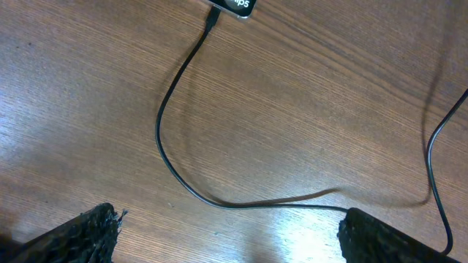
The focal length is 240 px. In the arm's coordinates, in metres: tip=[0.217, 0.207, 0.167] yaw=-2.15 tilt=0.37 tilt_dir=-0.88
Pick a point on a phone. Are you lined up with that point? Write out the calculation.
Phone: pixel (243, 11)
Spot straight below the gripper: (215, 149)
Gap right in the picture ~ 0.029 m
Gap up in the picture ~ 0.151 m
Picture right, in the arm's axes = (cos(yaw), sin(yaw)) = (cos(-2.15), sin(-2.15)) = (-0.547, -0.837)
Picture up, in the arm's axes = (-sin(yaw), cos(yaw)) = (0.837, -0.547)
Move = gap right * picture right + gap up * picture up = 0.029 * (-0.547, -0.837) + 0.151 * (0.837, -0.547) = (0.111, -0.107) m
Target = tip + move = (0.217, 0.207) + (0.111, -0.107) = (0.328, 0.100) m
Length of the move = sqrt(0.111**2 + (-0.107)**2) = 0.154 m
Lined up (within 0.02 m)? 0.154 >= 0.02, so no
